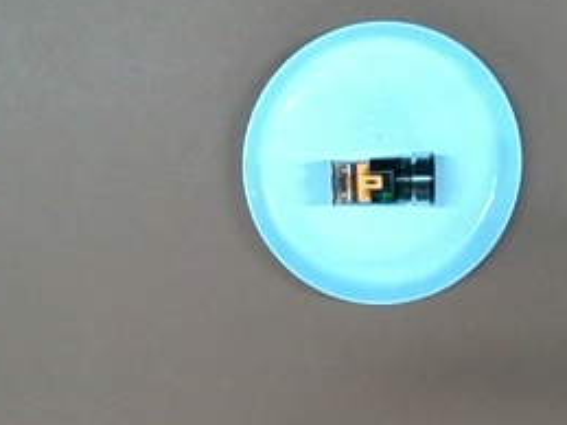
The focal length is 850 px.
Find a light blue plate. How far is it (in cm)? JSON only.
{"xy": [377, 90], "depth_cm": 56.5}
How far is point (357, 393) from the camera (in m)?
0.622
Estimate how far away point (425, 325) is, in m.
0.610
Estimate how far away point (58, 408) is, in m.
0.626
